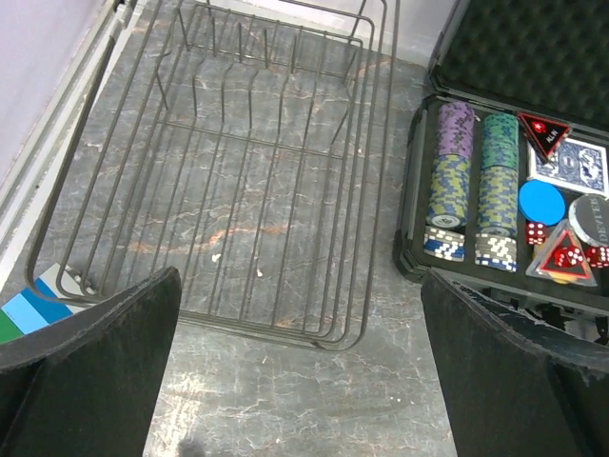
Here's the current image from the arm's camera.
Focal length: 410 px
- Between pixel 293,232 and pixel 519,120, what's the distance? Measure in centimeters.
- 27.7 cm
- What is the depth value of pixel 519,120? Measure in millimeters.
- 448 mm
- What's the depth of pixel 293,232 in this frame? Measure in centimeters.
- 44.2 cm
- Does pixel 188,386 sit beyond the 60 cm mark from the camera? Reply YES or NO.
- NO
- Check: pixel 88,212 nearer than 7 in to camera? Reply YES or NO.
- NO
